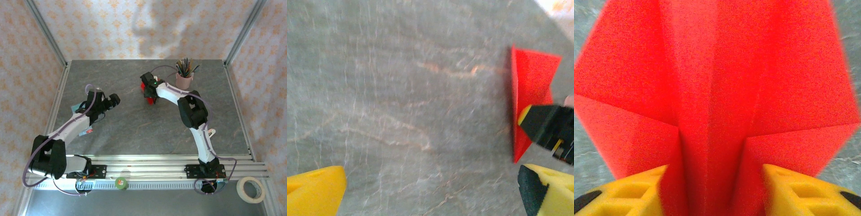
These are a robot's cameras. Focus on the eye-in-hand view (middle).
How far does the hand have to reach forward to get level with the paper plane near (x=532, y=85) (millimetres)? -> about 223 mm
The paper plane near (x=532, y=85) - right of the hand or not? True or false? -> true
